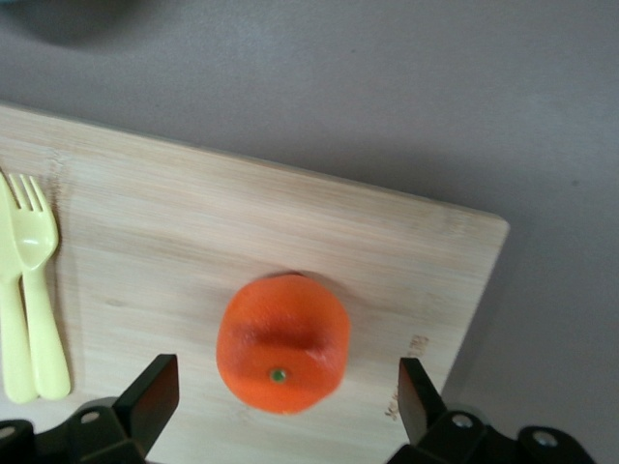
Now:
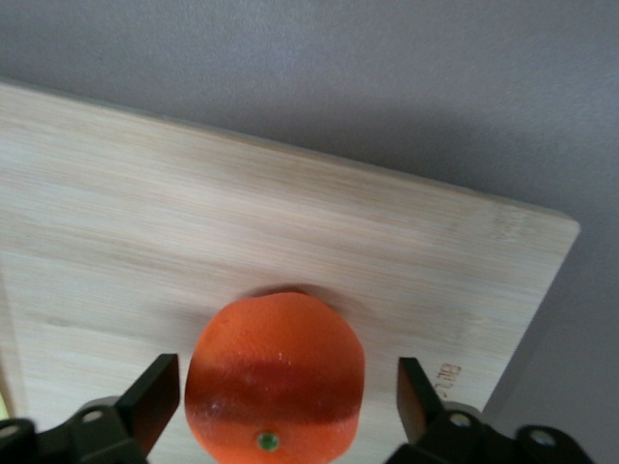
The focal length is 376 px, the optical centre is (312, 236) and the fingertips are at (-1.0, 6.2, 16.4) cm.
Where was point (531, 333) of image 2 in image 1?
[482, 310]
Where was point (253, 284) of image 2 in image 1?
[265, 271]
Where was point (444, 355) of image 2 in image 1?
[414, 327]
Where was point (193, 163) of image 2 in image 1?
[224, 180]
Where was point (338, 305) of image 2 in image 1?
[329, 287]
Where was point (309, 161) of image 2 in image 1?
[307, 178]
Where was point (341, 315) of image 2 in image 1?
[332, 295]
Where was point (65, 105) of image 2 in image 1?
[133, 139]
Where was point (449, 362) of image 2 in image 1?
[418, 333]
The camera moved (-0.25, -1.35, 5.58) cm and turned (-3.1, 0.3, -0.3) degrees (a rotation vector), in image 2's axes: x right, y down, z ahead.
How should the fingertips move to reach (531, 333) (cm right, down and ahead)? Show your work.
Same point in image 1: (482, 310)
Lens distortion: small
With the camera's turn undone = (482, 310) rotated by (3.1, -0.3, 0.3) degrees = (478, 290)
Parallax in x = 478 - 531 = -53 px
Pixels from centre = 478 - 312 = 166 px
Depth = (focal length * move right - pixels from centre * move ahead) / parallax = (376 * (-0.25) - 166 * 5.58) / (-53) = (-94 - 926.28) / (-53) = -1020.28 / (-53) = 19.3 cm
Right of the camera = (x - centre x) * depth / focal length = (531 - 312) * 19.3 / 376 = 11.2 cm
Down from the camera = (y - centre y) * depth / focal length = (333 - 236) * 19.3 / 376 = 5.0 cm
From the fingertips = (right, down, depth) - fingertips = (11.2, 5.0, 19.3) - (-1.0, 6.2, 16.4) = (12.2, -1.2, 2.9) cm
Between the fingers? no
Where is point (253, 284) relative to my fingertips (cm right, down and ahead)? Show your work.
Same point in image 1: (265, 271)
Lens distortion: small
With the camera's turn undone = (265, 271) rotated by (3.1, -0.3, 0.3) degrees = (263, 250)
Parallax in y = 250 - 284 = -34 px
Pixels from centre = 250 - 236 = 14 px
Depth = (focal length * move down - pixels from centre * move ahead) / parallax = (376 * (-1.35) - 14 * 5.58) / (-34) = (-507.6 - 78.12) / (-34) = -585.72 / (-34) = 17.2 cm
Right of the camera = (x - centre x) * depth / focal length = (253 - 312) * 17.2 / 376 = -2.7 cm
Down from the camera = (y - centre y) * depth / focal length = (284 - 236) * 17.2 / 376 = 2.2 cm
From the fingertips = (right, down, depth) - fingertips = (-2.7, 2.2, 17.2) - (-1.0, 6.2, 16.4) = (-1.7, -4.0, 0.8) cm
Between the fingers? no
